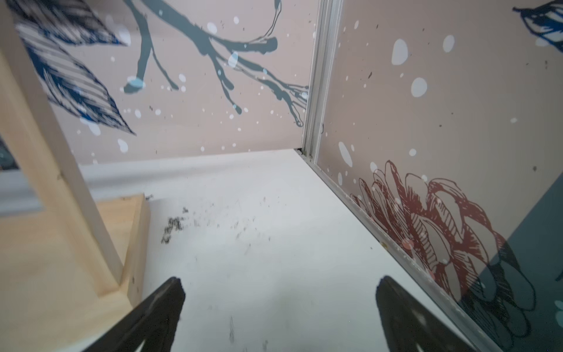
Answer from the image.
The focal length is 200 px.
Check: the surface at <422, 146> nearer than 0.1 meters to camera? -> no
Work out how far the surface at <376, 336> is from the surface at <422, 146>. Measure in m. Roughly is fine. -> Close to 0.23 meters.
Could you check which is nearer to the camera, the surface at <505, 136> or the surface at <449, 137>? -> the surface at <505, 136>
